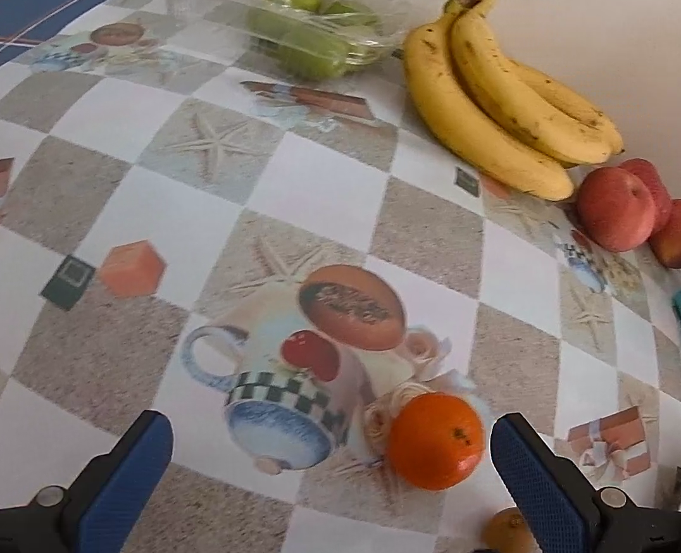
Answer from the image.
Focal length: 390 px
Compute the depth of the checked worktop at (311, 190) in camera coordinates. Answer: Looks like 20.4 centimetres.
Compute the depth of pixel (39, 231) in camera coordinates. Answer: Looks like 14.7 centimetres.
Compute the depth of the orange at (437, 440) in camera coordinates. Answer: Looks like 13.0 centimetres.
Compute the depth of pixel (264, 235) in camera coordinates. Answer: Looks like 18.4 centimetres.
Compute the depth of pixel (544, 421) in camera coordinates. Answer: Looks like 18.2 centimetres.
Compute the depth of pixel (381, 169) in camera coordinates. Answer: Looks like 22.8 centimetres.
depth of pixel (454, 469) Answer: 12.9 centimetres from the camera.
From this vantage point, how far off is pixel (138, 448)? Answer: 8.1 centimetres from the camera.
